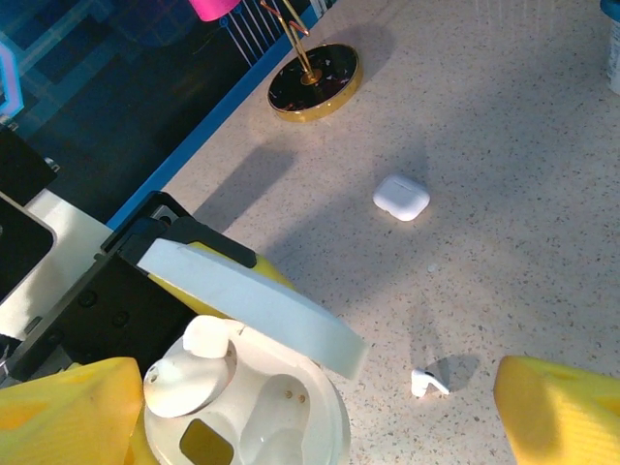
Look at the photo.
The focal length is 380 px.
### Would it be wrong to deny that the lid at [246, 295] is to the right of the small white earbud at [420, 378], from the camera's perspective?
no

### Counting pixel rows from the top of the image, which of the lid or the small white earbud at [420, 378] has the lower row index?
the lid

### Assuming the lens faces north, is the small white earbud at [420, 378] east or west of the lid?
east

